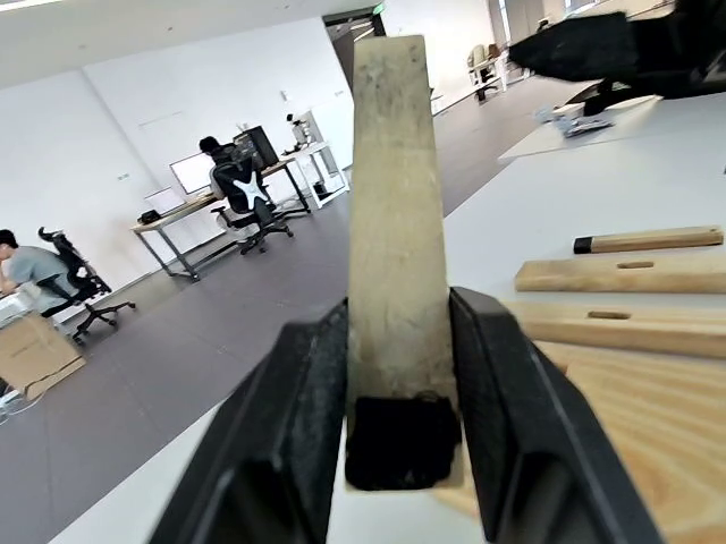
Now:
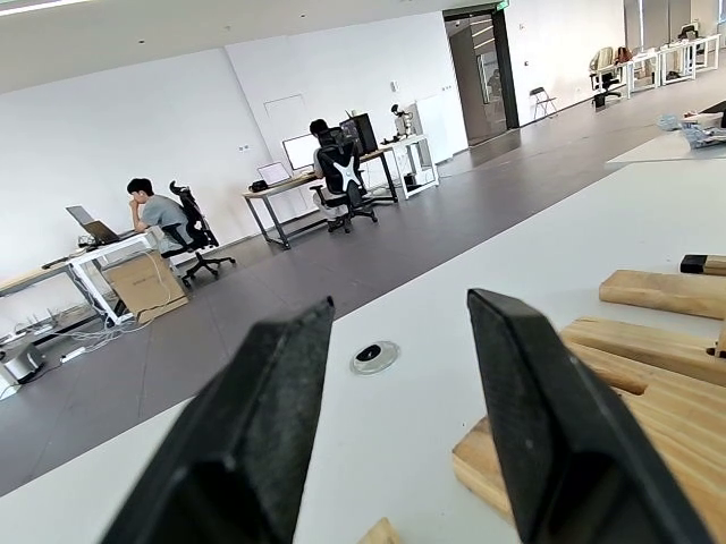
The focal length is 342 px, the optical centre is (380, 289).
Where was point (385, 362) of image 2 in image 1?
hidden
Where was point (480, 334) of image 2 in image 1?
on the gripper
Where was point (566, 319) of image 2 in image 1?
hidden
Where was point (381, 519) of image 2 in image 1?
out of view
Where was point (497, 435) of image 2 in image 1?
on the gripper
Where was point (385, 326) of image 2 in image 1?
hidden
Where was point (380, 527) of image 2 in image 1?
out of view
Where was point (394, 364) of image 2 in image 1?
hidden
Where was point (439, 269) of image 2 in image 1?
hidden
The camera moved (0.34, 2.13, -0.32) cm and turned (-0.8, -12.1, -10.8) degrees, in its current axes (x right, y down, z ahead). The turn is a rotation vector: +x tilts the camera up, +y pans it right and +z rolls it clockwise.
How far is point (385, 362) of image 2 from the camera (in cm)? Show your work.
In image 1: hidden, so can't triangulate
Depth ≈ 36.3 cm
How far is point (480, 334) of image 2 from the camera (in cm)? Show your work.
In image 1: it moves with the camera, so can't triangulate
Depth ≈ 8.7 cm
